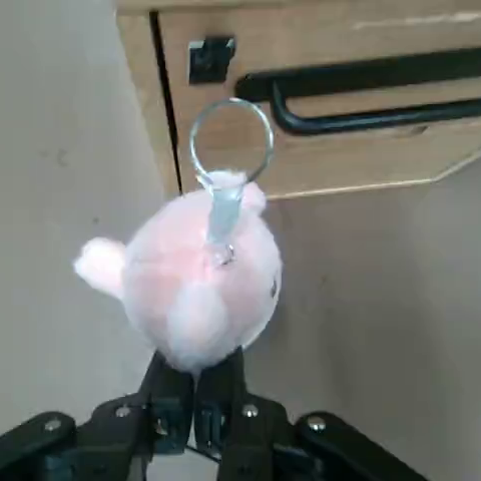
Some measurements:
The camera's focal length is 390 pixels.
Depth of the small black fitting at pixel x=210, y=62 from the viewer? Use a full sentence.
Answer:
Measured from the camera, the small black fitting at pixel x=210, y=62 is 19.6 cm away.
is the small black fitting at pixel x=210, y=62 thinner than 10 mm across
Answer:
No.
